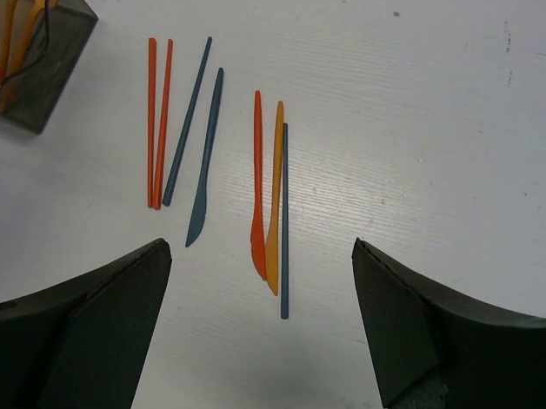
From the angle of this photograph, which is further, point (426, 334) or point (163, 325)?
point (163, 325)

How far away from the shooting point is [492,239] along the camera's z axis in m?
0.30

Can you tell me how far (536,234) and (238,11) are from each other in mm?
368

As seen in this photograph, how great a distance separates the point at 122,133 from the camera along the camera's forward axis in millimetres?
365

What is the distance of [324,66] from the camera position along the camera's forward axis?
34.9 centimetres

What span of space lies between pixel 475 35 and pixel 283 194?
24.7 centimetres

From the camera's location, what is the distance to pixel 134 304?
4.39 inches

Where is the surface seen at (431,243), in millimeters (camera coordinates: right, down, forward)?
(144, 35, 306)

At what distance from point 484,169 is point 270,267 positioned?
0.716 ft

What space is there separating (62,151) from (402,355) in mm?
397

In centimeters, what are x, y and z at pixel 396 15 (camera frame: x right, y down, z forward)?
(12.7, -19.5, 35.0)

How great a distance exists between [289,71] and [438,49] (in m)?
0.15

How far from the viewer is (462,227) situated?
305 mm

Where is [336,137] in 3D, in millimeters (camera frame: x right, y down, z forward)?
(63, -65, 335)

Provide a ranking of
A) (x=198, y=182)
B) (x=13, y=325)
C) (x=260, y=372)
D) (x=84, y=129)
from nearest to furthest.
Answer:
(x=13, y=325) < (x=260, y=372) < (x=198, y=182) < (x=84, y=129)

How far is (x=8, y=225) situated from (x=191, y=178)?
0.686ft

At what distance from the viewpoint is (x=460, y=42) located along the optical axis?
33.6cm

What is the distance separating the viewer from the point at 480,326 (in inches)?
2.33

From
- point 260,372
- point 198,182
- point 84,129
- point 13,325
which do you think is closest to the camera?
point 13,325

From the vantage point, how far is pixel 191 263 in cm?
33.1

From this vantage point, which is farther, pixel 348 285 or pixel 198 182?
pixel 198 182

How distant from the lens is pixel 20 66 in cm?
36.1

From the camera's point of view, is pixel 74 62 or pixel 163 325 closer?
pixel 163 325
